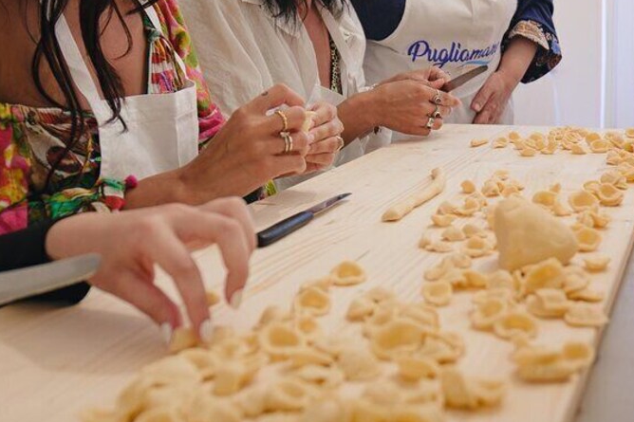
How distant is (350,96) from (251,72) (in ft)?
0.99

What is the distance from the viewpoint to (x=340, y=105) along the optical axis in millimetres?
1751

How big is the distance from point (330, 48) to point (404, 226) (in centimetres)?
90

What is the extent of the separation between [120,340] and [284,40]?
3.56 feet

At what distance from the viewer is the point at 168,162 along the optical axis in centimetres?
128

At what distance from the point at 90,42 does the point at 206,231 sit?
1.87 feet

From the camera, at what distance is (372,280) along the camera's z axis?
2.70 ft

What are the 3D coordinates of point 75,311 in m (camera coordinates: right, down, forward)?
(-0.22, 0.09, 0.76)

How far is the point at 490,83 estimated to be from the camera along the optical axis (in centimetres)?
222

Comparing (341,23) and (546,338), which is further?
(341,23)

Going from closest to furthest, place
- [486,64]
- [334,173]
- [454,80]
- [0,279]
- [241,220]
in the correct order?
[0,279] → [241,220] → [334,173] → [454,80] → [486,64]

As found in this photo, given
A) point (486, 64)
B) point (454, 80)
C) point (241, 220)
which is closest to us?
point (241, 220)

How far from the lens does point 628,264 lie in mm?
916

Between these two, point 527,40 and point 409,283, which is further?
point 527,40

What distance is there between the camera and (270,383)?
59 cm

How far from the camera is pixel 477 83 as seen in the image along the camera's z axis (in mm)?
2263

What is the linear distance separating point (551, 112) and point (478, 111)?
687mm

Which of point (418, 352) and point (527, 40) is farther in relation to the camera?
point (527, 40)

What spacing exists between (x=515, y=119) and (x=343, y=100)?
1.20 m

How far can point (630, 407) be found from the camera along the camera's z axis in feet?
2.04

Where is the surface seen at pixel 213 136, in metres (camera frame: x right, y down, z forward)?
(-0.17, -0.12, 1.40)

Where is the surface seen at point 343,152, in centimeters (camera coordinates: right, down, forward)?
(6, -13, 184)

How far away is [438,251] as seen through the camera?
2.96 feet
